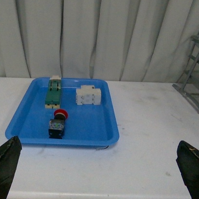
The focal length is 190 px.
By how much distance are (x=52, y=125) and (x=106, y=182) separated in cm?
17.8

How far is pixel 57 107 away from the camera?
0.568m

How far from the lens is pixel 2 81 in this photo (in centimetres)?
70.0

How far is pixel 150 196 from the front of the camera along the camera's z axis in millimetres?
364

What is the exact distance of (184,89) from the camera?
732 mm

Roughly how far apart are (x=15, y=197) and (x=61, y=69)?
46.5cm

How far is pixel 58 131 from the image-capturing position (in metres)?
0.447

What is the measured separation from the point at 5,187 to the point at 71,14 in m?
0.589

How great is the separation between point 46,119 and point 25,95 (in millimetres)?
111

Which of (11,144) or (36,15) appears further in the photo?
(36,15)

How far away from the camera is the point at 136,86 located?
0.736 m

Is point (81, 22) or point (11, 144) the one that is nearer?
point (11, 144)

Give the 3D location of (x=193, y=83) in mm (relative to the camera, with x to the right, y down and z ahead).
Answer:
(318, -54, 689)

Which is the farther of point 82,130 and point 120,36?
point 120,36

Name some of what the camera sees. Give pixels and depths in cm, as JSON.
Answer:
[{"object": "blue tray", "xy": [83, 129], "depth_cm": 50.3}, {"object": "button", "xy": [57, 124], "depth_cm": 46.1}]

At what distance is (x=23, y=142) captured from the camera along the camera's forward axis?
0.406 meters

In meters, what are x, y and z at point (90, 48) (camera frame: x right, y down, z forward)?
(-0.032, -0.173, 0.652)

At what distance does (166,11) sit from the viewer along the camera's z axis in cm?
61.4
